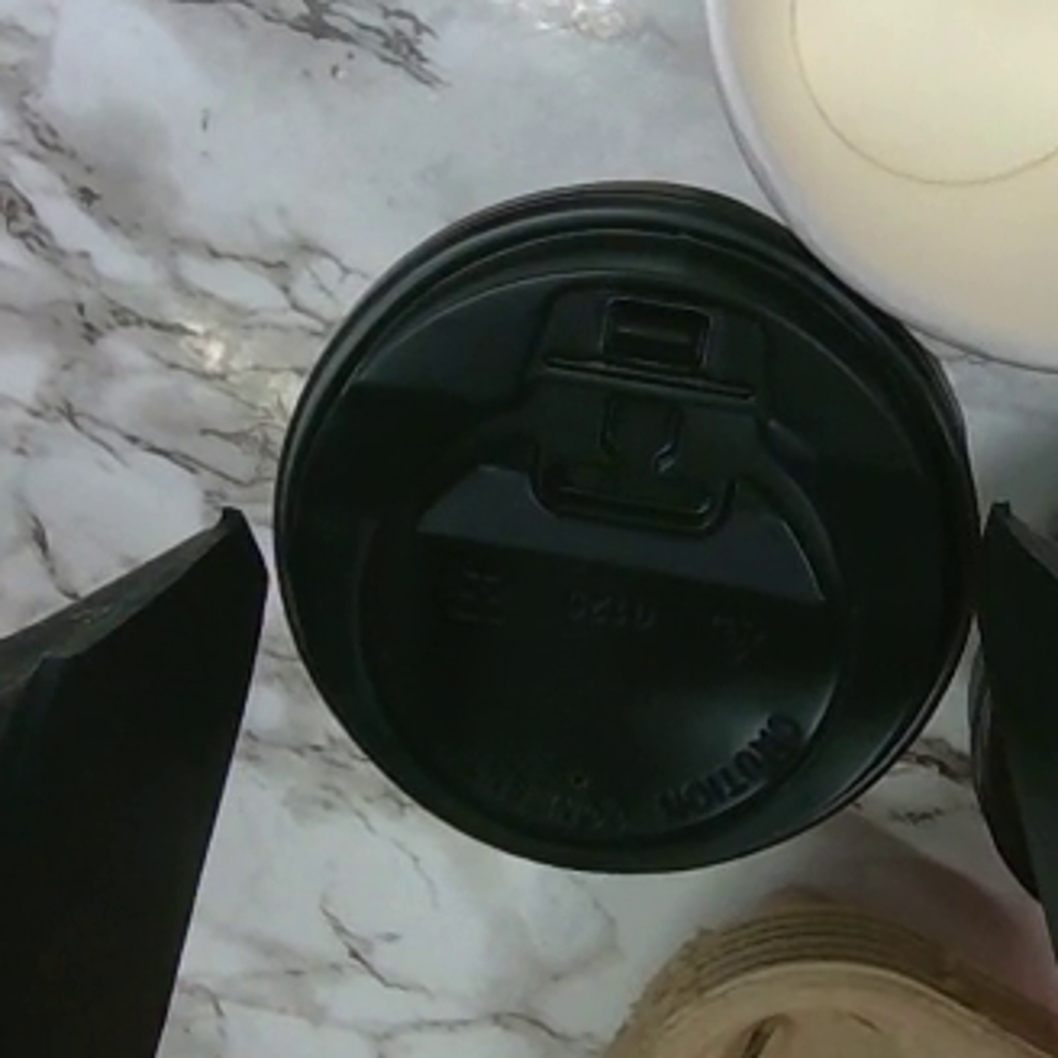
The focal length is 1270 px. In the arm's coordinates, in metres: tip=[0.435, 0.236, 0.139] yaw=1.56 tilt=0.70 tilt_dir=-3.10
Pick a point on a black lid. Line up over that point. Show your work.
Black lid: at (627, 491)
Where the gripper would land: (615, 554)
Error right in the image: about 0.002 m
Error up in the image: about 0.008 m
Image right, in the arm's axes = (cos(yaw), sin(yaw)) = (cos(1.56), sin(1.56)) = (0.011, 1.000)
Image up, in the arm's axes = (-sin(yaw), cos(yaw)) = (-1.000, 0.011)
Move = error right * image right + error up * image up = 0.002 * (0.011, 1.000) + 0.008 * (-1.000, 0.011) = (-0.008, 0.002) m
Target = tip + move = (0.435, 0.236) + (-0.008, 0.002) = (0.427, 0.238) m
Length of the move = sqrt((-0.008)^2 + 0.002^2) = 0.008 m
Lined up already (within 0.02 m)? 0.008 < 0.02, so yes
